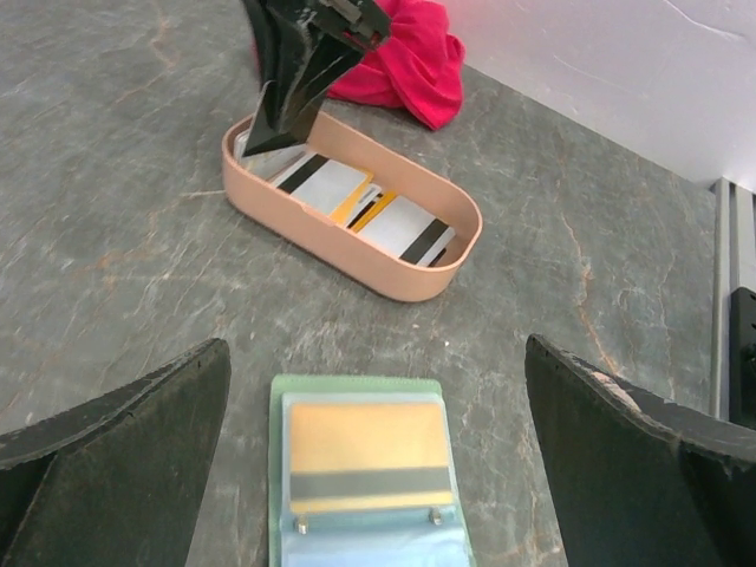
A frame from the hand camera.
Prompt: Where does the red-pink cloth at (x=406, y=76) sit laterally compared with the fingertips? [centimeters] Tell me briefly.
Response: Something like 2.7 cm right.

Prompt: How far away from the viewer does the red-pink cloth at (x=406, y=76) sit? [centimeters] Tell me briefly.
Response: The red-pink cloth at (x=406, y=76) sits about 46.6 cm away.

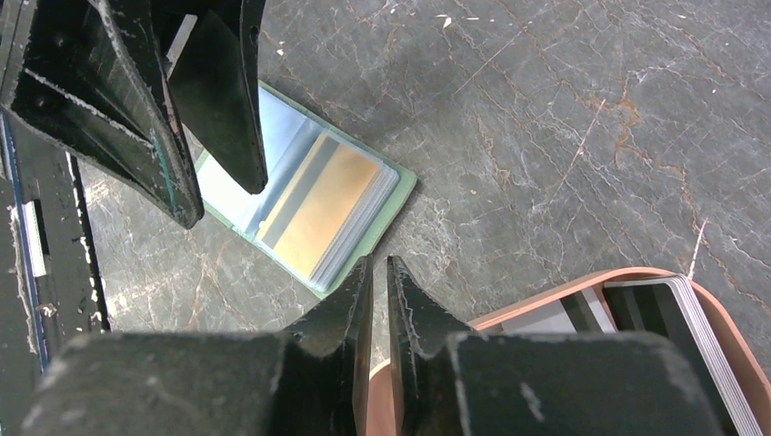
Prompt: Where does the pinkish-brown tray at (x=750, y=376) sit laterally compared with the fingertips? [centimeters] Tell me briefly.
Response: Something like 16.3 cm right.

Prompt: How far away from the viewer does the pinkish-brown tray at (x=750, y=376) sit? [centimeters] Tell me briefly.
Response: The pinkish-brown tray at (x=750, y=376) sits about 17.2 cm away.

